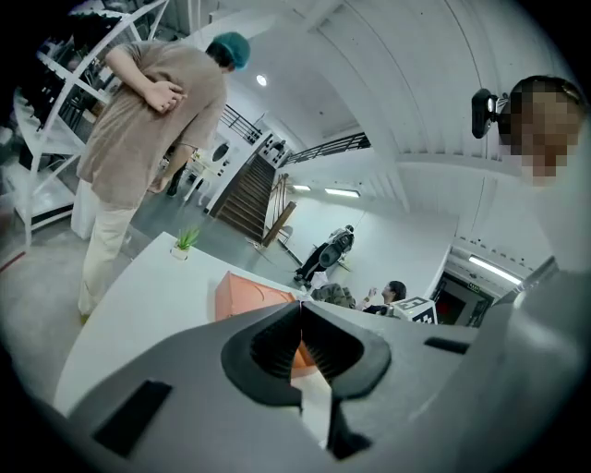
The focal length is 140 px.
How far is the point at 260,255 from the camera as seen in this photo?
9.032 feet

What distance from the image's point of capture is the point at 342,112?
4022 mm

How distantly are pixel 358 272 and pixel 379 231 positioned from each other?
966 millimetres

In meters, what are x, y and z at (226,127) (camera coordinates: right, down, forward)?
(-2.888, -4.458, 4.574)

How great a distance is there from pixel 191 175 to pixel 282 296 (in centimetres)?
320.4

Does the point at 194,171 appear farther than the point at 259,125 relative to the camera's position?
No

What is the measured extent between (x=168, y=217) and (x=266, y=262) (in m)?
1.784

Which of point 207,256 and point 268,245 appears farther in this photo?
point 268,245

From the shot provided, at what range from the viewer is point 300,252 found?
3880mm

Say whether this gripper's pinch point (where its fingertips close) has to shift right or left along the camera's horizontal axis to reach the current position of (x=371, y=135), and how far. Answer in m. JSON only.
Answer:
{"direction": "right", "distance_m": 0.971}

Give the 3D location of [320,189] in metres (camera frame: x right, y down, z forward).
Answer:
(0.854, -1.558, 4.699)

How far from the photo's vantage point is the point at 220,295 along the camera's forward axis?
30.9 cm

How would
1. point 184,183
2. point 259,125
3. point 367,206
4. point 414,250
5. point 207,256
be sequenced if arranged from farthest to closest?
point 259,125, point 367,206, point 184,183, point 414,250, point 207,256

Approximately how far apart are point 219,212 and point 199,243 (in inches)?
49.62

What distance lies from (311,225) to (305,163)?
6.341 ft

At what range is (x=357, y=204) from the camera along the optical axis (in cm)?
336.2

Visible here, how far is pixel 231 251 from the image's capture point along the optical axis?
204.5 centimetres

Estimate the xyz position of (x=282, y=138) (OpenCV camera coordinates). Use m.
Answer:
(-0.753, -5.073, 6.463)

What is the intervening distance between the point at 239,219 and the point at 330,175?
2.550m

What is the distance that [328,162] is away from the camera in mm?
3068

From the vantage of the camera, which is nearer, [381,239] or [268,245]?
[381,239]

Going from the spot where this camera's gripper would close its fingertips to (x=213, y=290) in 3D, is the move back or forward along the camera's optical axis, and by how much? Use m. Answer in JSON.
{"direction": "forward", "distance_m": 0.237}

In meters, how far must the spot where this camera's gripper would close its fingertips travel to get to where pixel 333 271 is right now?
2.800

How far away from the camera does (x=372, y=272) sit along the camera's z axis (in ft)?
7.629

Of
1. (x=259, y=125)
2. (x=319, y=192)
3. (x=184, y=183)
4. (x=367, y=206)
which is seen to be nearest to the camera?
(x=184, y=183)

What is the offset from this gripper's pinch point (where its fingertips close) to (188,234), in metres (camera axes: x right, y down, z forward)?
(-0.339, -0.054, 0.257)

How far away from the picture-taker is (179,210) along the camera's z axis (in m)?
1.812
